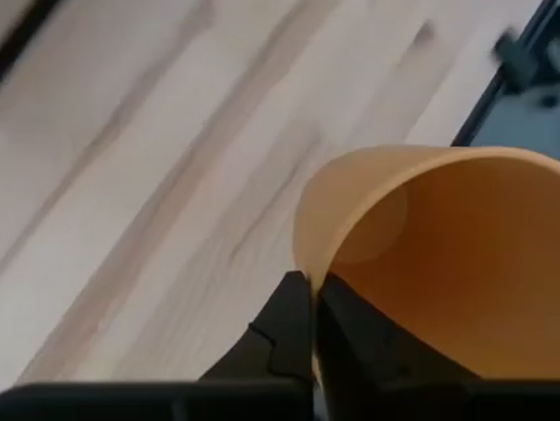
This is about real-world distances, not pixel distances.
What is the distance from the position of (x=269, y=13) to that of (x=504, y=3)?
245 mm

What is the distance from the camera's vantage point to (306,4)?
0.306m

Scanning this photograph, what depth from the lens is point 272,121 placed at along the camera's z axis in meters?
0.305

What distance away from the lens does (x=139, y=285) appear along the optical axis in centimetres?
27.7

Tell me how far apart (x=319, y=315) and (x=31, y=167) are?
0.711 feet

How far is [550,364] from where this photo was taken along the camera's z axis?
0.374 ft

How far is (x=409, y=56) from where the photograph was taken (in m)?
0.354

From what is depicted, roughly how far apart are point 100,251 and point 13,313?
0.059 metres

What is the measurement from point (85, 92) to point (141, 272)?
11.5cm

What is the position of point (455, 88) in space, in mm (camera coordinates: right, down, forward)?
(155, -108, 384)

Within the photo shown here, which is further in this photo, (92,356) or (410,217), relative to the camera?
(92,356)

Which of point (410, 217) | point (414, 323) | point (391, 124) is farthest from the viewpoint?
point (391, 124)

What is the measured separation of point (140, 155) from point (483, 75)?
1.036ft

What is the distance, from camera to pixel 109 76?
252 mm

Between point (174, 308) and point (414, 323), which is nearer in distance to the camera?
point (414, 323)

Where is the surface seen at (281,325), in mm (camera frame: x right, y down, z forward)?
(0, 20, 75)

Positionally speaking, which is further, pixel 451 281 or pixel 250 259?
pixel 250 259

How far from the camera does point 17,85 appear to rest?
0.231m

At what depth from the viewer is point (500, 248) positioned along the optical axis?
5.54 inches

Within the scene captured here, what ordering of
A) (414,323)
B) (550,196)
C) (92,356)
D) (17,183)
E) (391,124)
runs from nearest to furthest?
1. (550,196)
2. (414,323)
3. (17,183)
4. (92,356)
5. (391,124)

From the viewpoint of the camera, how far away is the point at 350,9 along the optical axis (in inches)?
12.70

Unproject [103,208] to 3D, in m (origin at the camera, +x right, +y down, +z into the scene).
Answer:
(-0.108, -0.001, 0.261)

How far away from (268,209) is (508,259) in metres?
0.195
